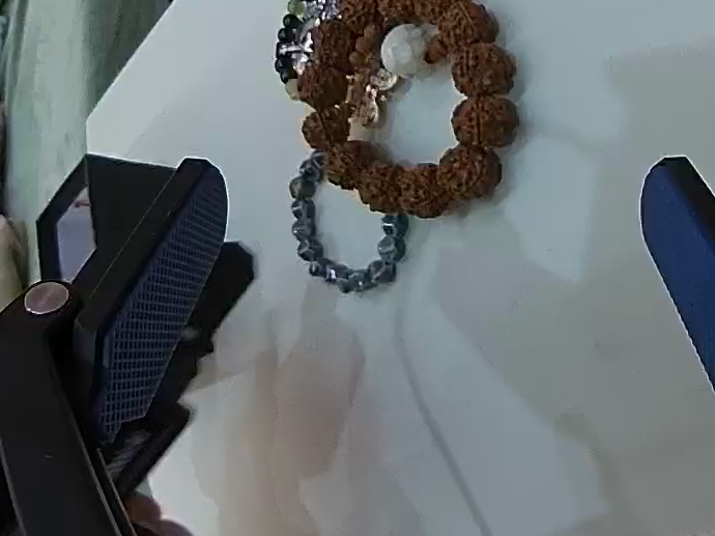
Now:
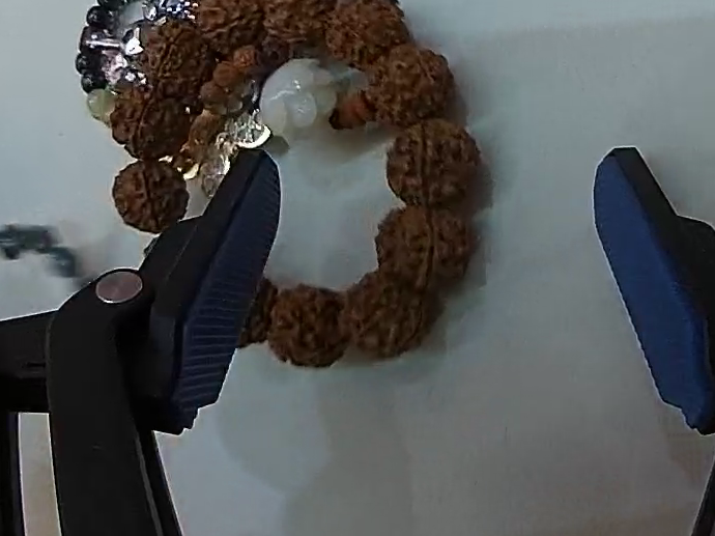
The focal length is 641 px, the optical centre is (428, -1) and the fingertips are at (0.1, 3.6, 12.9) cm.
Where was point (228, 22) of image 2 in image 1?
[356, 12]
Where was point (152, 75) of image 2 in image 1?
[318, 55]
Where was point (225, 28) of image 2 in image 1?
[355, 17]
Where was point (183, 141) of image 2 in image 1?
[345, 95]
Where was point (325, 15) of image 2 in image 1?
out of view
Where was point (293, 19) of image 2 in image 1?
[393, 2]
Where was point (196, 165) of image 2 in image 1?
[356, 110]
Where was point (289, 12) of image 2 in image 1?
out of view
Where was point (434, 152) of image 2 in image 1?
[474, 60]
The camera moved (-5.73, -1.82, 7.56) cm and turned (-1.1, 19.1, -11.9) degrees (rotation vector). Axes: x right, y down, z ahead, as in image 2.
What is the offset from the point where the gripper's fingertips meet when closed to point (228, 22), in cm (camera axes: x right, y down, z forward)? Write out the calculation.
Same point in image 1: (356, 12)
Lens distortion: small
With the camera's turn undone = (356, 12) rotated by (1.1, -19.1, 11.9) degrees = (124, -40)
Parallax in x = 124 - 228 = -104 px
Pixels from centre = 124 - 428 = -304 px
Depth = (focal length * move right - pixels from centre * move ahead) / parallax = (641 * (-5.73) - (-304) * 7.56) / (-104) = (-3672.93 - (-2298.24)) / (-104) = -1374.69 / (-104) = 13.2 cm
Right of the camera: about -4.3 cm
Down from the camera: about 0.5 cm
Offset = (right, down, depth) - fingertips = (-4.3, 0.5, 13.2) - (0.1, 3.6, 12.9) = (-4.4, -3.1, 0.3) cm
Would closing now pinch that exact spot? no
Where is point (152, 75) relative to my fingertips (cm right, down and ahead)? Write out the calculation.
Same point in image 1: (318, 55)
Lens distortion: too large to triangulate
Estimated depth: about 14.0 cm
Right of the camera: about -6.5 cm
Down from the camera: about 1.8 cm
Offset = (right, down, depth) - fingertips = (-6.5, 1.8, 14.0) - (0.1, 3.6, 12.9) = (-6.6, -1.8, 1.1) cm
Would closing now pinch that exact spot? no
